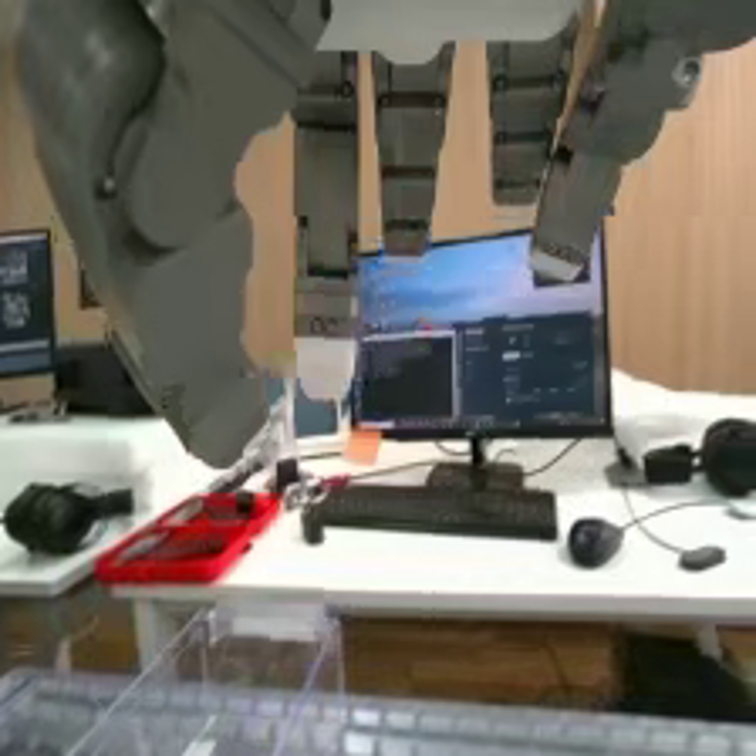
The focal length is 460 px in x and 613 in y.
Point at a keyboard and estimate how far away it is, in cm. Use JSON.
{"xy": [531, 514], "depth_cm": 77.3}
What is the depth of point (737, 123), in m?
2.143
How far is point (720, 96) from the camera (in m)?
2.148
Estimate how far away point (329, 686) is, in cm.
29.1
